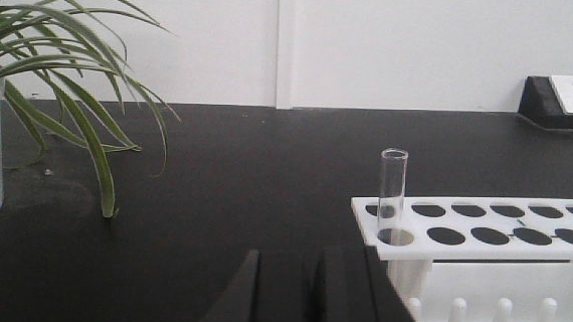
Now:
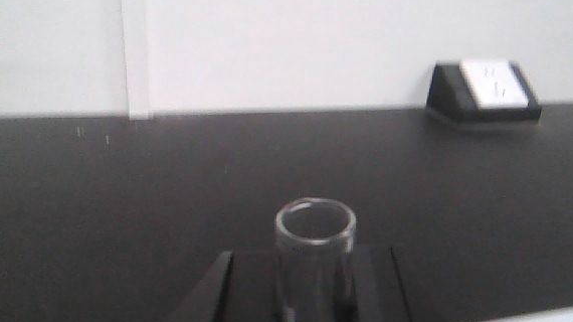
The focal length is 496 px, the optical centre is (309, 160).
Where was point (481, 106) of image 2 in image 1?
[567, 113]
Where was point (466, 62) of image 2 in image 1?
[556, 76]
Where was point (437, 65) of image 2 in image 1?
[529, 77]
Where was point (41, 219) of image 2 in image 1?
[228, 162]
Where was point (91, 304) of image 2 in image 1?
[266, 206]
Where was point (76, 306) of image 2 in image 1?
[257, 206]
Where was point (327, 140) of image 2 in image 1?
[426, 131]
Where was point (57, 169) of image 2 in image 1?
[233, 135]
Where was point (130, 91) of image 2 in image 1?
[278, 88]
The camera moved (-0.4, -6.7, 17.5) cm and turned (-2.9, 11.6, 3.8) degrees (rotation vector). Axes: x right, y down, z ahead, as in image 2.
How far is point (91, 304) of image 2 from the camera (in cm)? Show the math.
In image 1: (266, 206)
Lens distortion: small
Corrected for the turn = (266, 206) rotated by (2.9, -11.6, -3.8) degrees = (164, 188)
Shift in y = 188 − 304 = -116 px
Pixels from centre = 188 − 160 = 28 px
Depth = (focal length × move down − pixels from centre × move ahead) / shift = (496 × (-6.7) − 28 × 17.5) / (-116) = (-3323.2 − 490) / (-116) = -3813.2 / (-116) = 32.9 cm
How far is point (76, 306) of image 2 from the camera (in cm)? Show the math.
In image 1: (257, 206)
Lens distortion: small
Corrected for the turn = (257, 206) rotated by (2.9, -11.6, -3.8) degrees = (155, 189)
Shift in y = 189 − 306 = -117 px
Pixels from centre = 189 − 160 = 29 px
Depth = (focal length × move down − pixels from centre × move ahead) / shift = (496 × (-6.7) − 29 × 17.5) / (-117) = (-3323.2 − 507.5) / (-117) = -3830.7 / (-117) = 32.7 cm
